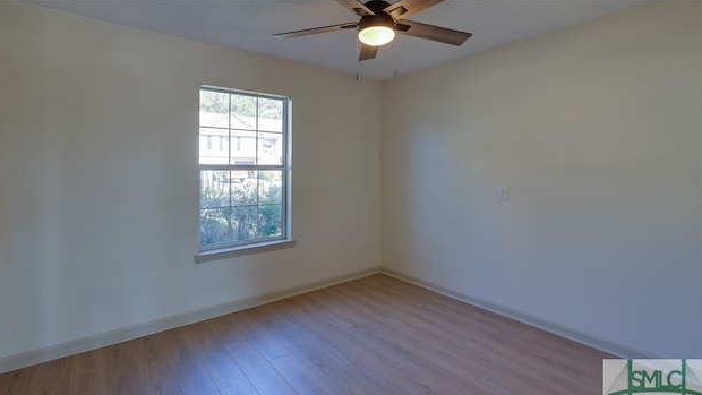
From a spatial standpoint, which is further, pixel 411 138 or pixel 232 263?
pixel 411 138

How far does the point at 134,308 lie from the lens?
272 centimetres

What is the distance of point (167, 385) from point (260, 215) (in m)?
1.69

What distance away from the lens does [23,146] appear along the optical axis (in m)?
2.28

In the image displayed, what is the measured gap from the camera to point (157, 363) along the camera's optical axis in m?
2.36

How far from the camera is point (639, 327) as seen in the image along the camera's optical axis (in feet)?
8.01

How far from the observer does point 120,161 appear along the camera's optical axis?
263 cm

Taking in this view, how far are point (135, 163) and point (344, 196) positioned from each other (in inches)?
84.0

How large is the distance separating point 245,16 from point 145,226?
5.84ft

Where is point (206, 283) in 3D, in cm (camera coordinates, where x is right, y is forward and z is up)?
(-129, 309, -77)

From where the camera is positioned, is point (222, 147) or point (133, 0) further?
point (222, 147)

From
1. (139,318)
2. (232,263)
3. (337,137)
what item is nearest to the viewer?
(139,318)

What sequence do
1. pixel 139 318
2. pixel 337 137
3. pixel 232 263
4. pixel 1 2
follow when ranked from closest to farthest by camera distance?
1. pixel 1 2
2. pixel 139 318
3. pixel 232 263
4. pixel 337 137

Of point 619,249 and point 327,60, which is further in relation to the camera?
point 327,60

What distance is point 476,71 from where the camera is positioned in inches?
132

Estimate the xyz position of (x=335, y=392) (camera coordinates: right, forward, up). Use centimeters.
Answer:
(-9, 210, -118)

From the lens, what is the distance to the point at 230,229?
3.29 meters

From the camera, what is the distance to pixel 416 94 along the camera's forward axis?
12.9 ft

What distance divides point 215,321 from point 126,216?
115cm

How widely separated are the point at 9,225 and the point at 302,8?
2.39 meters

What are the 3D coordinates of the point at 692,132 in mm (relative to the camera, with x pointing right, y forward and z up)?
(2132, 2207, 403)

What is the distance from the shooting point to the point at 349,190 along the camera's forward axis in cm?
413

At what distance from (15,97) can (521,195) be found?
3.80 meters
